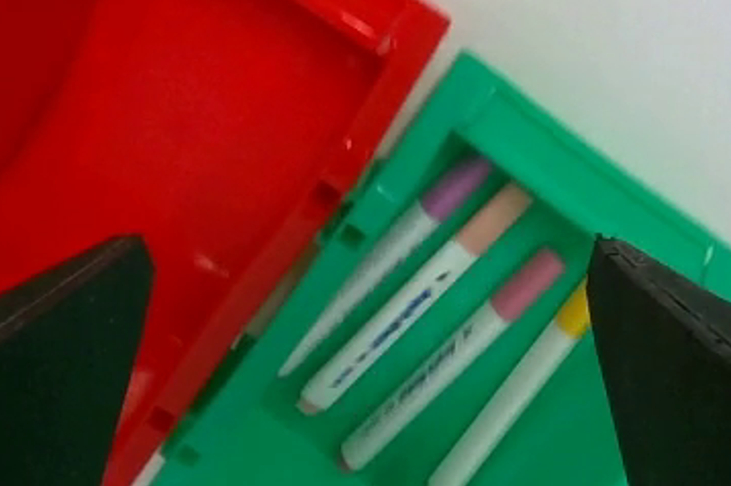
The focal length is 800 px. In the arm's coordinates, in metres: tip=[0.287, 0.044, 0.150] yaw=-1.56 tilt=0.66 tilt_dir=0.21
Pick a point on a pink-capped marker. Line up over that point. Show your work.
Pink-capped marker: at (533, 280)
Going straight down, the gripper lands at: (415, 165)
Gap right in the picture ≈ 0.035 m
Gap up in the picture ≈ -0.056 m
Picture right, in the arm's axes = (cos(yaw), sin(yaw)) = (cos(-1.56), sin(-1.56)) = (0.011, -1.000)
Picture up, in the arm's axes = (-sin(yaw), cos(yaw)) = (1.000, 0.011)
Move = gap right × picture right + gap up × picture up = 0.035 × (0.011, -1.000) + (-0.056) × (1.000, 0.011) = (-0.056, -0.036) m
Target = tip + move = (0.287, 0.044) + (-0.056, -0.036) = (0.231, 0.008) m
Length of the move = √((-0.056)² + (-0.036)²) = 0.067 m
Already lined up (within 0.02 m)? 0.067 ≥ 0.02, so no
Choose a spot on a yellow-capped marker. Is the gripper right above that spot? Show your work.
Yellow-capped marker: at (546, 354)
Going straight down, the gripper lands at: (415, 165)
Gap right in the picture ≈ 0.041 m
Gap up in the picture ≈ -0.086 m
Picture right, in the arm's axes = (cos(yaw), sin(yaw)) = (cos(-1.56), sin(-1.56)) = (0.011, -1.000)
Picture up, in the arm's axes = (-sin(yaw), cos(yaw)) = (1.000, 0.011)
Move = gap right × picture right + gap up × picture up = 0.041 × (0.011, -1.000) + (-0.086) × (1.000, 0.011) = (-0.086, -0.042) m
Target = tip + move = (0.287, 0.044) + (-0.086, -0.042) = (0.201, 0.002) m
Length of the move = √((-0.086)² + (-0.042)²) = 0.096 m
Lined up (within 0.02 m)? 0.096 ≥ 0.02, so no
